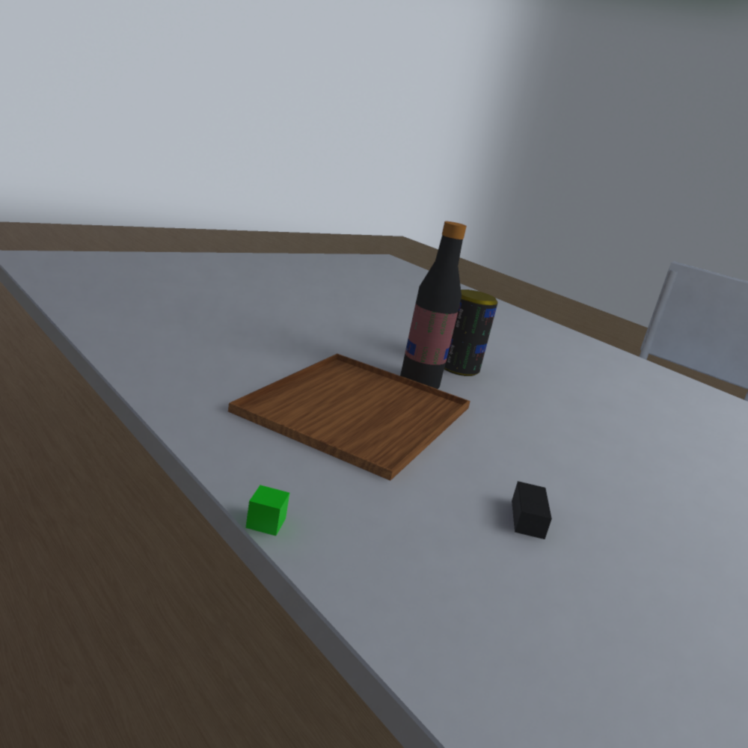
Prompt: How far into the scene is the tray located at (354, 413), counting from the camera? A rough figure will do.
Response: 802 mm

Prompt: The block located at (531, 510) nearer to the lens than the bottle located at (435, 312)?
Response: yes

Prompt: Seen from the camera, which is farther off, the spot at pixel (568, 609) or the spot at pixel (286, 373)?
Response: the spot at pixel (286, 373)

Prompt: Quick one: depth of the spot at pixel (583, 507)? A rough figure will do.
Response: 696 mm

